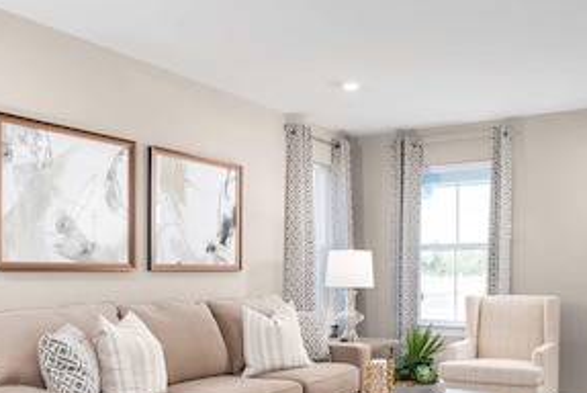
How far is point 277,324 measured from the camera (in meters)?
3.91

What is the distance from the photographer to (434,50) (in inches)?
141

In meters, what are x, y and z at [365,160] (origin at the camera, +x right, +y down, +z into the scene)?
(0.69, -0.32, 5.78)

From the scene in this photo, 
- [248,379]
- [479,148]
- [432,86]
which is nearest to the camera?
[248,379]

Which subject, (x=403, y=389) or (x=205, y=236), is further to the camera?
(x=205, y=236)

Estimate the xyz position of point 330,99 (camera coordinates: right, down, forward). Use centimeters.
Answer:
(30, -71, 472)

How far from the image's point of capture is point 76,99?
3.73 metres

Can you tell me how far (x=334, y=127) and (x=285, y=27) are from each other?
7.49 feet

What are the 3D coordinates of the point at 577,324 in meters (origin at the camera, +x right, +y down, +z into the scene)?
(2.22, 0.99, 4.42)

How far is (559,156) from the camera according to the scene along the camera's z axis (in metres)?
4.68

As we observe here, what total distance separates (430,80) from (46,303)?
267cm

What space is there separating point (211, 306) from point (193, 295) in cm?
23

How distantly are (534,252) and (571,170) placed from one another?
28.2 inches

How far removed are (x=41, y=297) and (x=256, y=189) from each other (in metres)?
1.81

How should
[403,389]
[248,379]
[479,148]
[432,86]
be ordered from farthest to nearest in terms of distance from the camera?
[479,148] > [432,86] > [248,379] > [403,389]

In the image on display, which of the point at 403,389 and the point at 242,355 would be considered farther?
the point at 242,355

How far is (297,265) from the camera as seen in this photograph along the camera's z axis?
497 centimetres

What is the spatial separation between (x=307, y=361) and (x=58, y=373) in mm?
1637

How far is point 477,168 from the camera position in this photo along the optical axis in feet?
17.1

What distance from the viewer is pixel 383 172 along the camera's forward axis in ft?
18.5

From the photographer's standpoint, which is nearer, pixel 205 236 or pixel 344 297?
pixel 205 236

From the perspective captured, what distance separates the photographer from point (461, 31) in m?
3.28

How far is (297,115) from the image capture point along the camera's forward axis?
5224mm
